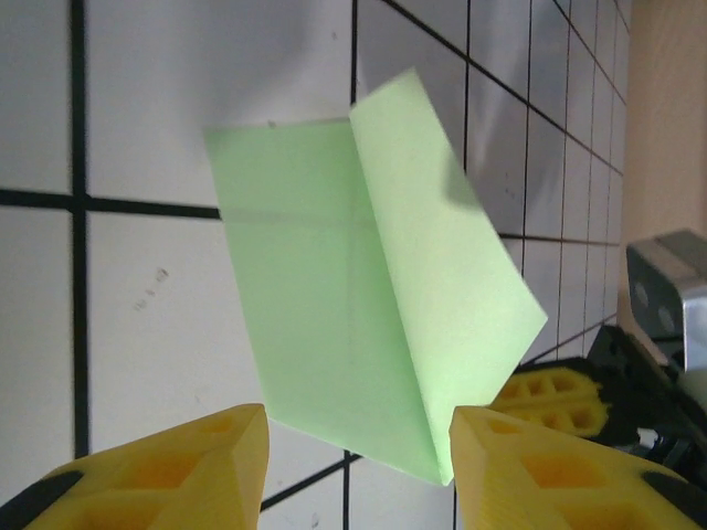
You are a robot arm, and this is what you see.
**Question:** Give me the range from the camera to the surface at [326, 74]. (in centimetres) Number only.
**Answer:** 16.6

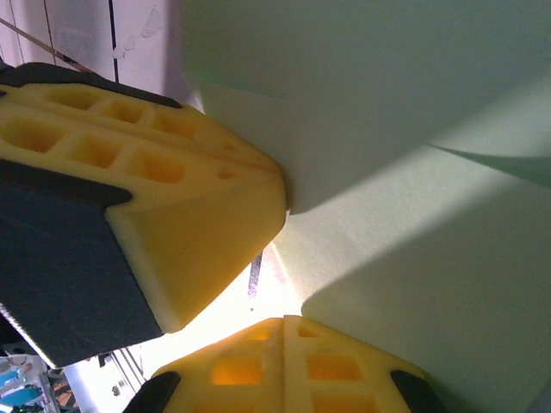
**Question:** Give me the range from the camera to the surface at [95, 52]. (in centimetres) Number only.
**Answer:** 15.7

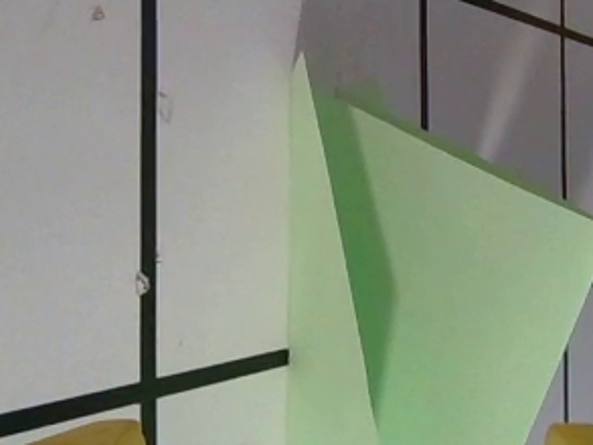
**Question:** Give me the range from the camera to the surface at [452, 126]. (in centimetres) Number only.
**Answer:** 24.3

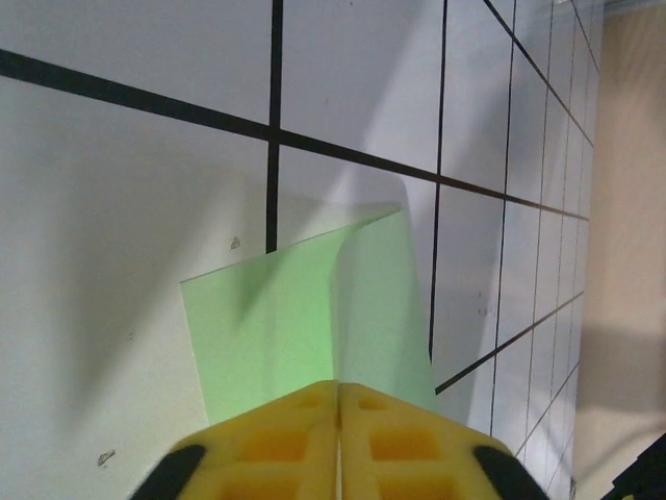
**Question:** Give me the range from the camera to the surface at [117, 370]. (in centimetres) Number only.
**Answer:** 7.9

